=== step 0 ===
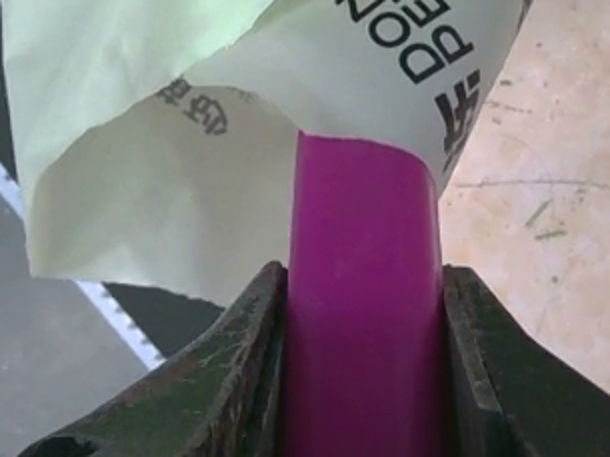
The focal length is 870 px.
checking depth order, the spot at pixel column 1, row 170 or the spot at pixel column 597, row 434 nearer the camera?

The spot at pixel column 597, row 434.

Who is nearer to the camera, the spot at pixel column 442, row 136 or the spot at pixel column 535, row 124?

The spot at pixel column 442, row 136.

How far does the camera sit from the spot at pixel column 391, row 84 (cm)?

13.9 centimetres.

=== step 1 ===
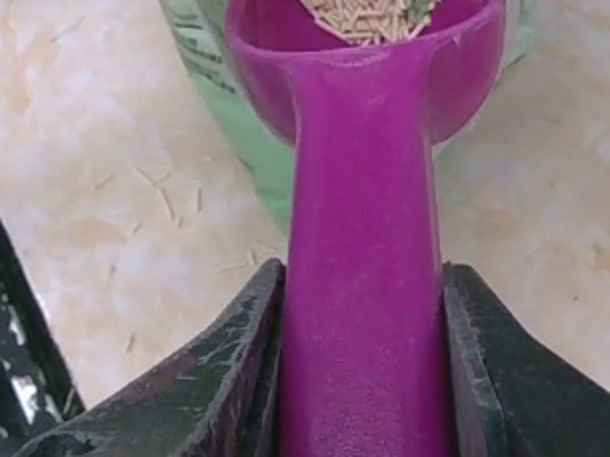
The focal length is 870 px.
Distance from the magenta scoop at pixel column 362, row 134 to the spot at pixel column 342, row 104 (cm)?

0.8 centimetres.

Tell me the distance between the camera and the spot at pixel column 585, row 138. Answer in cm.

38.1 centimetres.

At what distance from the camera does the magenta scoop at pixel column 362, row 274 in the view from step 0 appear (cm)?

12.3 centimetres.

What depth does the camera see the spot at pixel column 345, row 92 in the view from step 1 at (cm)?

15.1 centimetres.

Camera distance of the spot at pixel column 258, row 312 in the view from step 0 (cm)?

11.8 centimetres.

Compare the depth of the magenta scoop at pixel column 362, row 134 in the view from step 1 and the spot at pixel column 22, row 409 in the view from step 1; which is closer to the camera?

The magenta scoop at pixel column 362, row 134 in the view from step 1.

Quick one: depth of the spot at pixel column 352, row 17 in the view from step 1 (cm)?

18.7 centimetres.

